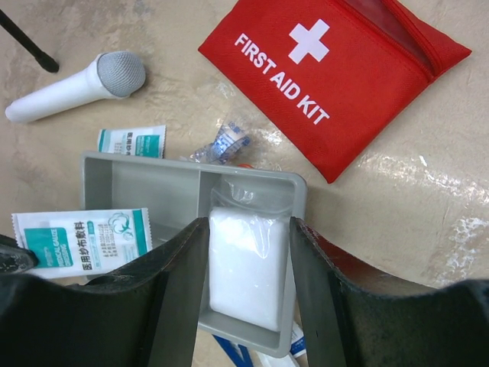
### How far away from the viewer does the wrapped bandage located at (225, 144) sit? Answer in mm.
267 mm

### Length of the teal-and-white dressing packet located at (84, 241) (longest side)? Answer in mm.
104 mm

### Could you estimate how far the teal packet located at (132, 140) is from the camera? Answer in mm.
343 mm

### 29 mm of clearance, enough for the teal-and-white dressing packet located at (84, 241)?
No

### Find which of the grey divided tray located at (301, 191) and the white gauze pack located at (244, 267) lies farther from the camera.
The white gauze pack

